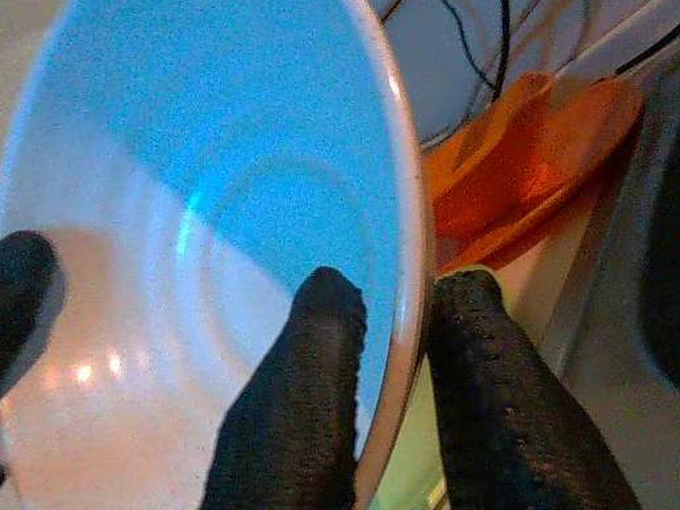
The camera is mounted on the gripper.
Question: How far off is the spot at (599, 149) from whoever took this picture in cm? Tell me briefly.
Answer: Looks like 35.8 cm.

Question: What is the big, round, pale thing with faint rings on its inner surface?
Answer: A dish, like a bowl or plate

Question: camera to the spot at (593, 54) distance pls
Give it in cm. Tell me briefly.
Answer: Estimated at 48.3 cm.

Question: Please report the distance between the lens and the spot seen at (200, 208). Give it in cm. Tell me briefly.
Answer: The spot seen at (200, 208) sits about 19.0 cm away.

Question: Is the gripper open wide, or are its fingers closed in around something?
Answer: Closed in around something

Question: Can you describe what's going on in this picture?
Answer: Dark, textured gripper fingers are on either side of the rim of a large pale dish, part of which looks bright blue. Behind it are a curved orange object, something yellow-green and some dark cables. The picture is grainy, and the dish has a few shiny reflections.

